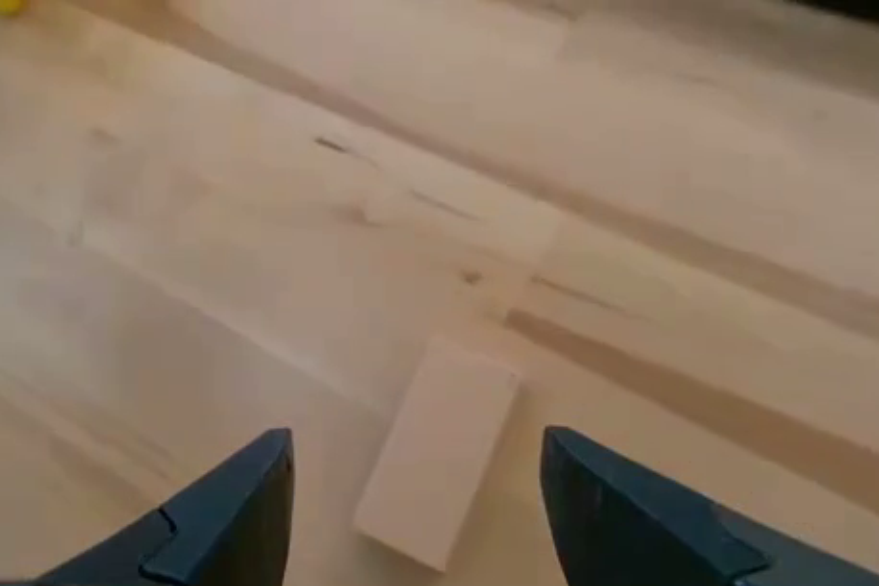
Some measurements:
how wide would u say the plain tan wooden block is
28 mm
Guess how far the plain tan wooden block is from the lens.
179 mm
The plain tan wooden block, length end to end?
61 mm
